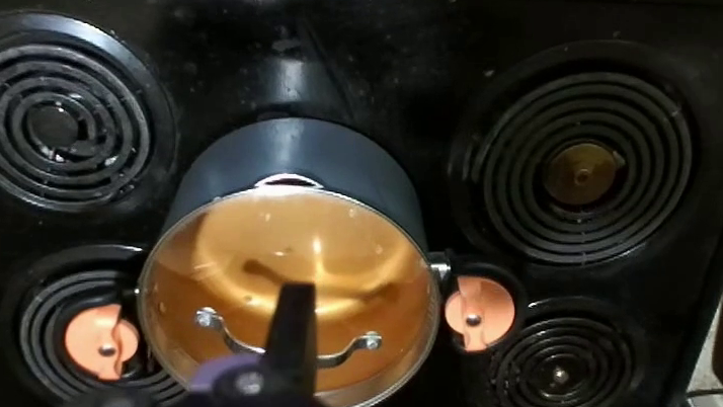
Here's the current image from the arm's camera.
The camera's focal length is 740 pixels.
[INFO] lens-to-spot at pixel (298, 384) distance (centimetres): 12.2
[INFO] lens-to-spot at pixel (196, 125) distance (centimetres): 62.8
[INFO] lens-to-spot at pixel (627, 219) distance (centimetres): 68.2
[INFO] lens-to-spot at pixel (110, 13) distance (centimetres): 57.7
